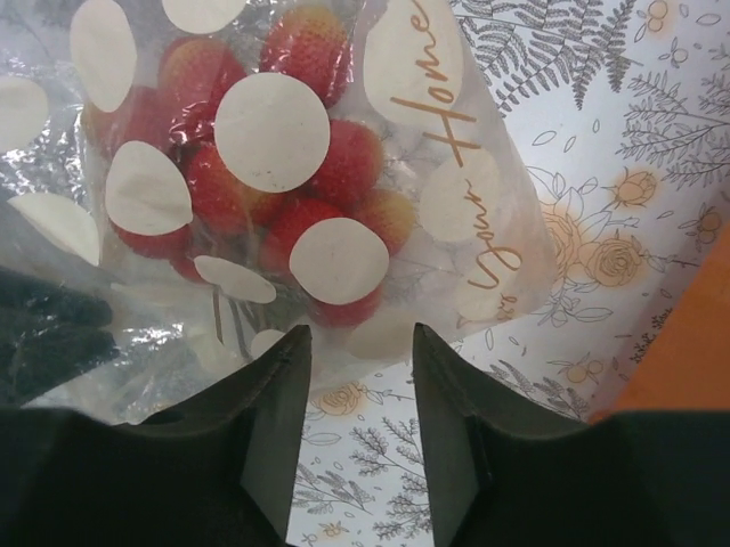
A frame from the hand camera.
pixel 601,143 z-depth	22.6 centimeters.
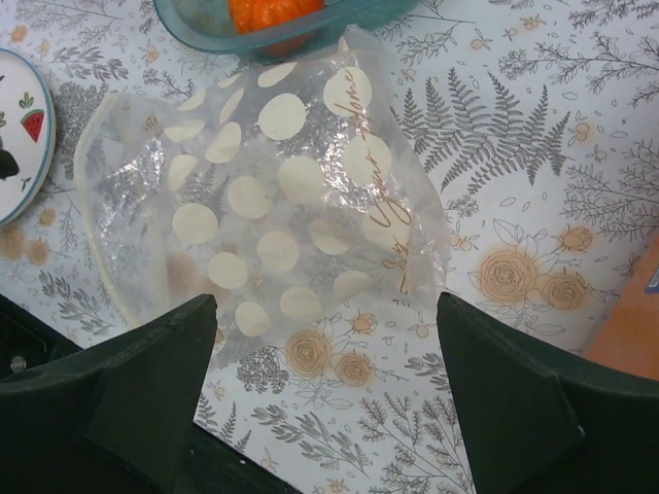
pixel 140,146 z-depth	29.2 centimeters.
